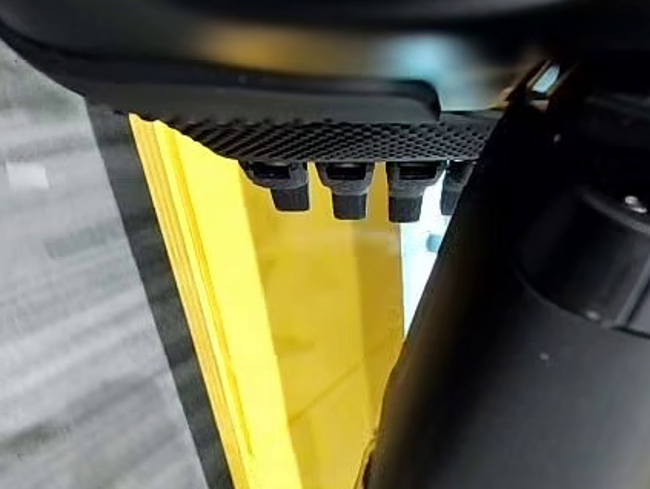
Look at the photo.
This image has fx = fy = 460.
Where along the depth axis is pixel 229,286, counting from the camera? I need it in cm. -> Around 63.6 cm
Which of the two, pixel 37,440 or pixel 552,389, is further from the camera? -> Pixel 37,440
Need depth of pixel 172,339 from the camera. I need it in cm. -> Around 85.0 cm
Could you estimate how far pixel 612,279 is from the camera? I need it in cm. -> Around 4.7 cm
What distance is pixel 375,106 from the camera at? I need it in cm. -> Around 6.3 cm
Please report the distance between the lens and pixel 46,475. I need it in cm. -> Around 74.2 cm
